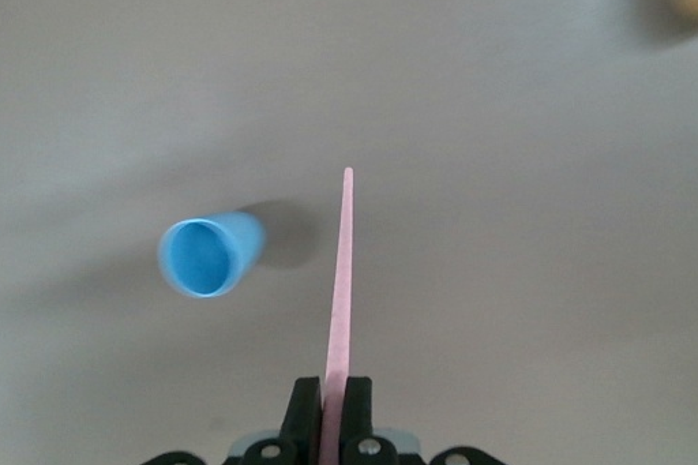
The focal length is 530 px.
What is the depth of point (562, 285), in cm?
55.9
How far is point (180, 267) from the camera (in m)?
0.532
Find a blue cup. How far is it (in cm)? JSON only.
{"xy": [207, 252], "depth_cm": 57.9}
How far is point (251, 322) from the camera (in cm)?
62.6
